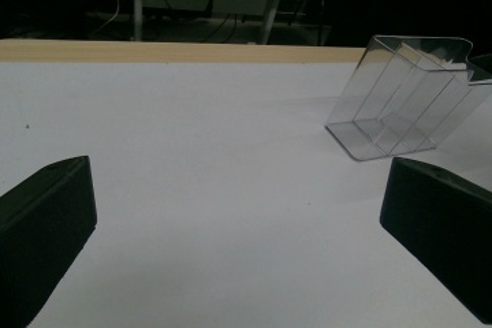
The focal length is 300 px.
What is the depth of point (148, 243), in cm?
19.1
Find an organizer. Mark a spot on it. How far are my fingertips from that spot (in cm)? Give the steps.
Where the fingertips would meet: pixel (245, 181), depth ≈ 11.2 cm
Organizer: pixel (407, 103), depth ≈ 24.2 cm
Ahead = object depth - fingertip depth = 24.2 - 11.2 = 13.0 cm
Right of the fingertips ≈ 14.6 cm
Down from the fingertips ≈ -5.6 cm
Total distance = sqrt(ahead^2 + right^2 + down^2) = sqrt(13.0^2 + 14.6^2 + (-5.6)^2) = 20.3 cm
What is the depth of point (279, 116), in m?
0.32
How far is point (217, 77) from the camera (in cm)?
35.7
